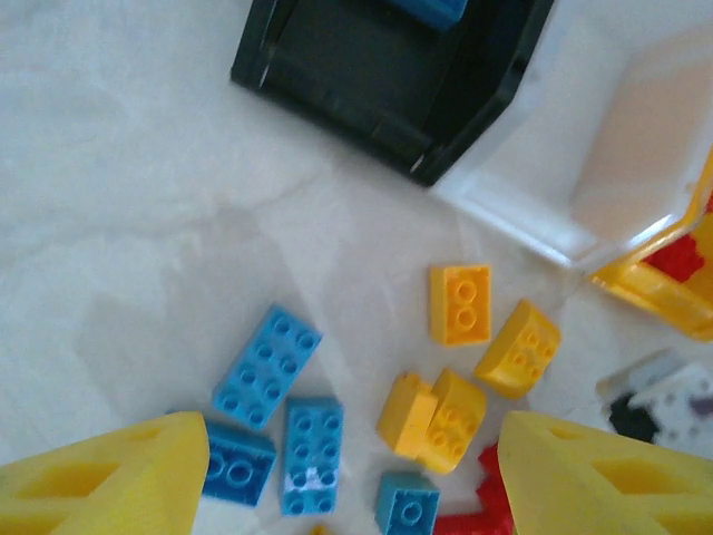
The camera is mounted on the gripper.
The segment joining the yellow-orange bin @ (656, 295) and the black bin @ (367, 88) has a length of 23.1 cm.
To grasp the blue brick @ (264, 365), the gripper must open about 3.3 cm.
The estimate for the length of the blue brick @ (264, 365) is 6.4 cm.
